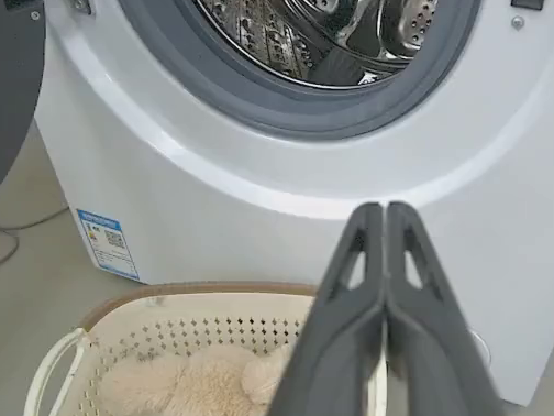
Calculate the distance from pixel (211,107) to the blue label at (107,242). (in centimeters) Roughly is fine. Looks like 30cm.
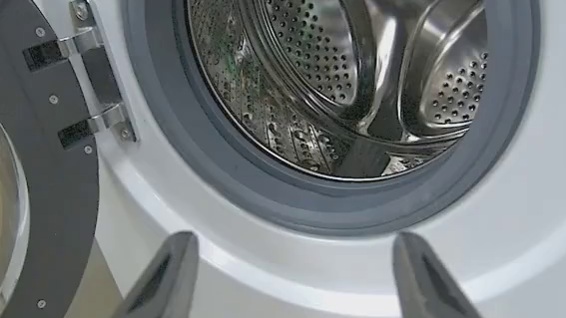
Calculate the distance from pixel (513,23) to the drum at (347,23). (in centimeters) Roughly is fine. Looks like 45cm.
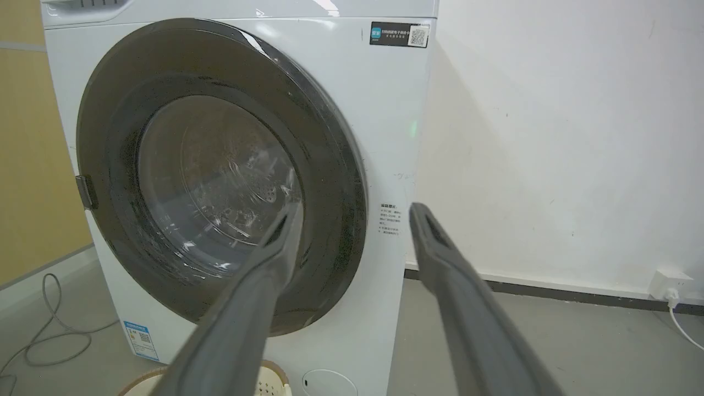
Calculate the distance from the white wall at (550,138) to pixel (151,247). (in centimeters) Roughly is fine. Looks like 100cm.
